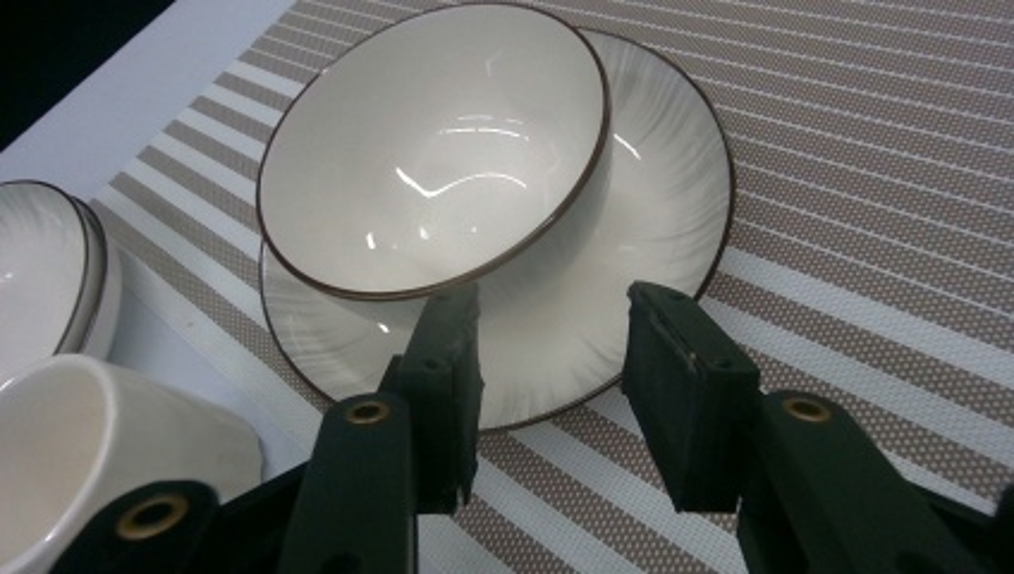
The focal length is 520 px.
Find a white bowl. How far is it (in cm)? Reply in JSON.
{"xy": [438, 144], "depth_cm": 21.4}
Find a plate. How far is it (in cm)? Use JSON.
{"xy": [646, 230], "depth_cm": 19.7}
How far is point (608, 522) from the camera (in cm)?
16.1
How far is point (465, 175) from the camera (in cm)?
22.0
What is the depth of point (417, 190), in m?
0.217
